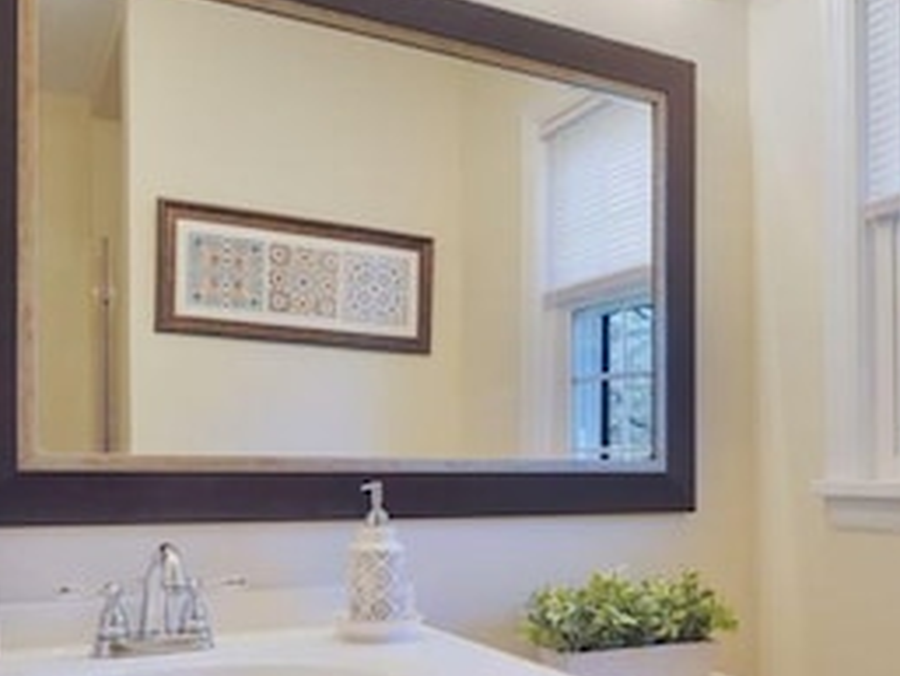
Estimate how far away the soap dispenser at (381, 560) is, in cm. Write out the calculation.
Edge pixels: (382, 482), (365, 640)
True size ~ 23.6 cm
Size in the image = sqrt((382 - 365)**2 + (640 - 482)**2) = 159 px
Focal length ~ 980 px
Distance = focal length * true size / size in the image = 980 * 23.6 / 159 = 145.5 cm
